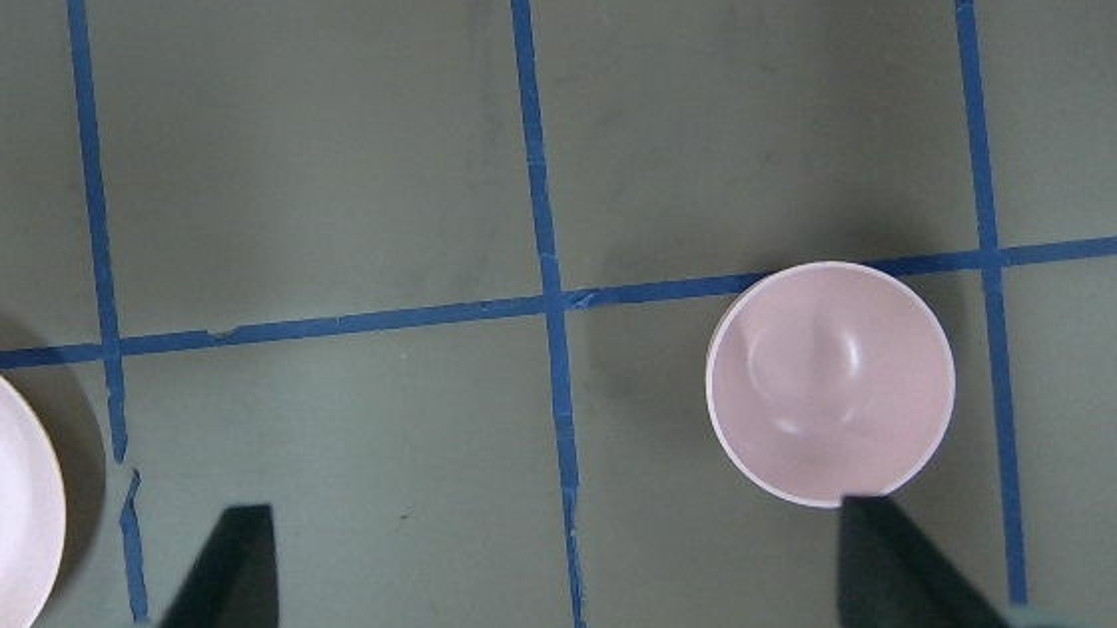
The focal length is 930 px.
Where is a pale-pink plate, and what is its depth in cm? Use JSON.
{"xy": [830, 359], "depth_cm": 49.5}
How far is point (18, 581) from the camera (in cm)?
49.7
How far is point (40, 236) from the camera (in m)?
0.506
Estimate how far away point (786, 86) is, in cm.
49.6
